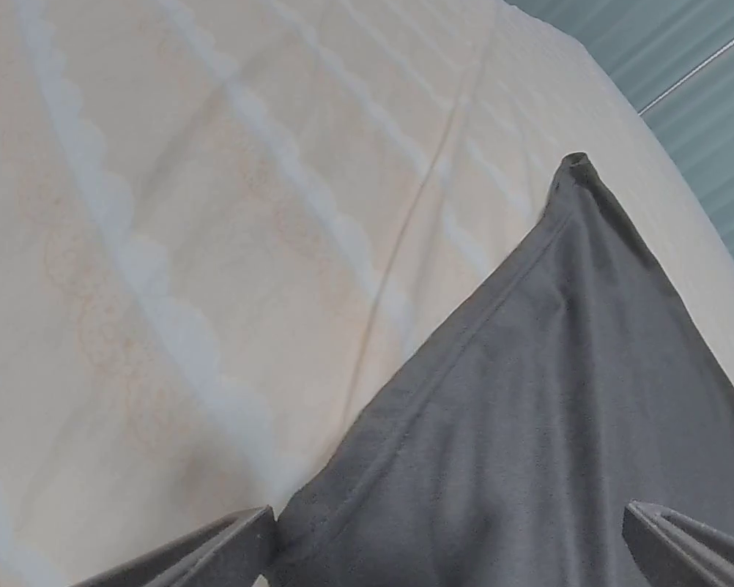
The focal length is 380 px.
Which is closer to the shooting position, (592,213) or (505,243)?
(505,243)

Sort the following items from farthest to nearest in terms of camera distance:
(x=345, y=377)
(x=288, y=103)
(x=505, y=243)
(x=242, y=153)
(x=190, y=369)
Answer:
(x=505, y=243) → (x=288, y=103) → (x=242, y=153) → (x=345, y=377) → (x=190, y=369)

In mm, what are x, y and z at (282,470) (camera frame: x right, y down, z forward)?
(-28, 53, 111)

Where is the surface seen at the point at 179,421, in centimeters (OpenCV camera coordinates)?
(-5.6, 3.6, 10.4)

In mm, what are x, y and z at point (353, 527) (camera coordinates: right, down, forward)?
(-7, 73, 108)

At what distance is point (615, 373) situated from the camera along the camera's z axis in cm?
20.2

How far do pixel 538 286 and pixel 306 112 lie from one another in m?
0.159

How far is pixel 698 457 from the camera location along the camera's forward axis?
0.700 ft

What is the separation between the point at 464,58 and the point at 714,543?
41.5cm

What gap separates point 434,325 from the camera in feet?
0.543

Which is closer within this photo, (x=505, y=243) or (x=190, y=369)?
(x=190, y=369)

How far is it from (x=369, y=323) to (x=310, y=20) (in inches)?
9.00

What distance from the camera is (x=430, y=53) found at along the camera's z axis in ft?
1.013

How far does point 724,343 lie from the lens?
394mm

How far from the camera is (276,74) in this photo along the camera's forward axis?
7.69 inches

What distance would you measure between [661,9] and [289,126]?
1609mm

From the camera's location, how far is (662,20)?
0.943 meters

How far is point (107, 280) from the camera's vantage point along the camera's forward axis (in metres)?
0.112

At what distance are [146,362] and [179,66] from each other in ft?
0.473

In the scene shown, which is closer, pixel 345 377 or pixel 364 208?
pixel 345 377

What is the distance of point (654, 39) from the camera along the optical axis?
0.991 metres

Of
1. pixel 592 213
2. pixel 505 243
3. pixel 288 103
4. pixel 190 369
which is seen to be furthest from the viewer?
pixel 592 213

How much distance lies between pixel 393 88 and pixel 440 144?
5.4cm
